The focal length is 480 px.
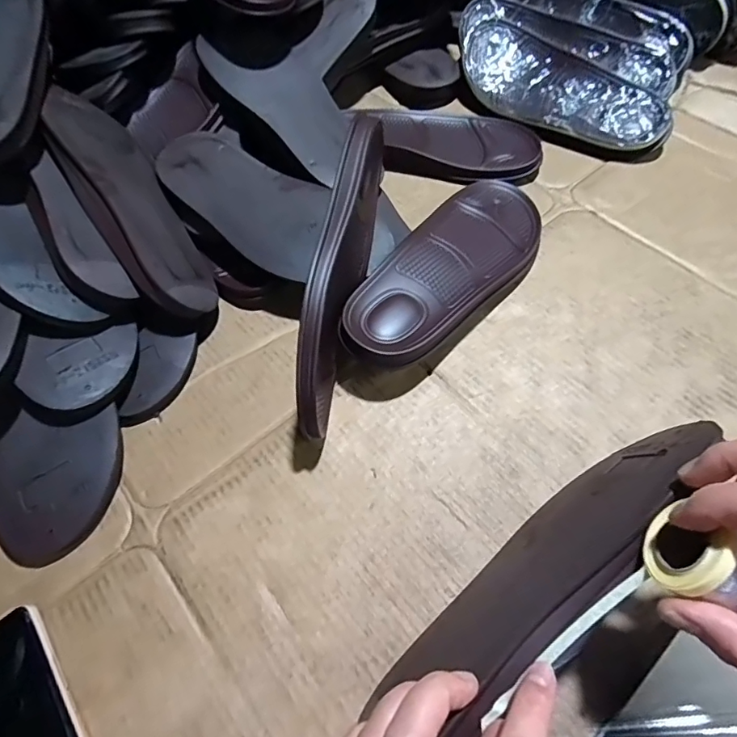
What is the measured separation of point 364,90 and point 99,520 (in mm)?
584

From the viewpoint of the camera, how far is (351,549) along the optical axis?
0.327 meters

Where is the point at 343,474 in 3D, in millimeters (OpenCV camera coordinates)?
(-19, 78, 353)

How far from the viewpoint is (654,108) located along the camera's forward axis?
1.610 feet

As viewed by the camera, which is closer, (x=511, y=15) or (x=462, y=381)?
(x=462, y=381)

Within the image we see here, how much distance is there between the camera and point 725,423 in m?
0.352

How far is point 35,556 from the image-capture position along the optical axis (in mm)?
334

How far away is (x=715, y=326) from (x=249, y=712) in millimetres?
440

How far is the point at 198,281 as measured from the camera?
1.388 feet

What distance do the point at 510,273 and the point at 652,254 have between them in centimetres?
14.2

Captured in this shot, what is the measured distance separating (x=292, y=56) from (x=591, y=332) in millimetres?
430

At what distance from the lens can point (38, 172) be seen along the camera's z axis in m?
0.398

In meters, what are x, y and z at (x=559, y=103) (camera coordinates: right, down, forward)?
(0.210, -0.291, 0.527)

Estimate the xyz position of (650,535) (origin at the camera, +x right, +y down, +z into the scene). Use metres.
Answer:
(0.132, 0.078, 0.226)

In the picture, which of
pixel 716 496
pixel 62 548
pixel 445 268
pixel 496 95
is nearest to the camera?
pixel 716 496

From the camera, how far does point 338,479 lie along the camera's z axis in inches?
13.82

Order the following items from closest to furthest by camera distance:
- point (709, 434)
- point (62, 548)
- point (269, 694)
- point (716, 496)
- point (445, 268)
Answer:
point (716, 496), point (709, 434), point (269, 694), point (62, 548), point (445, 268)

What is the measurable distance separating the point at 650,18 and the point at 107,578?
0.749 metres

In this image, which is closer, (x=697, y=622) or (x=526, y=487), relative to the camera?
(x=697, y=622)

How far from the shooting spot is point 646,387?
1.216ft

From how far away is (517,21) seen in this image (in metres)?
0.572

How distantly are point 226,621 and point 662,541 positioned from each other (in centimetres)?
25.5
